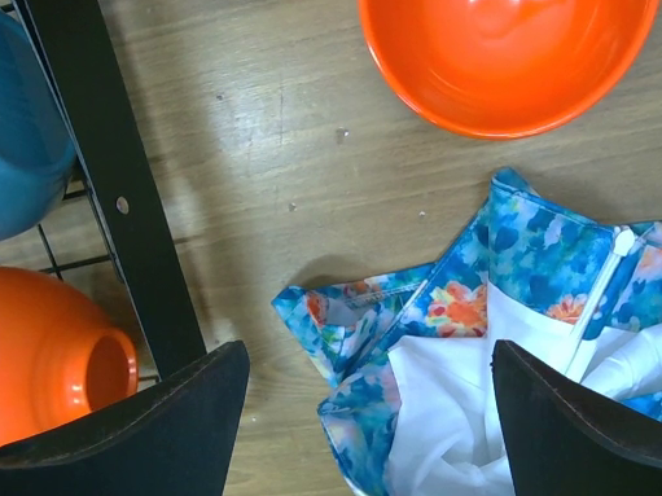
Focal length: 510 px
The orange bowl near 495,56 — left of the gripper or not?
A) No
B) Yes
A
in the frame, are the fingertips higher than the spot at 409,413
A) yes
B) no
A
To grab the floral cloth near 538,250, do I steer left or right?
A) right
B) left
A
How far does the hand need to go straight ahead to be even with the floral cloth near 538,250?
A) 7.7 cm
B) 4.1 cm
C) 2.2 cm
A
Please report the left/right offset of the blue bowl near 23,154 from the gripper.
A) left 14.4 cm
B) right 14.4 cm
A
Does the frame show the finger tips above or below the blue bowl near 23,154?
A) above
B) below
B
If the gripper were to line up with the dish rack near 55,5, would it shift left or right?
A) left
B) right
A
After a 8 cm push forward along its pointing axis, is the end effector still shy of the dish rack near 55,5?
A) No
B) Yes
B
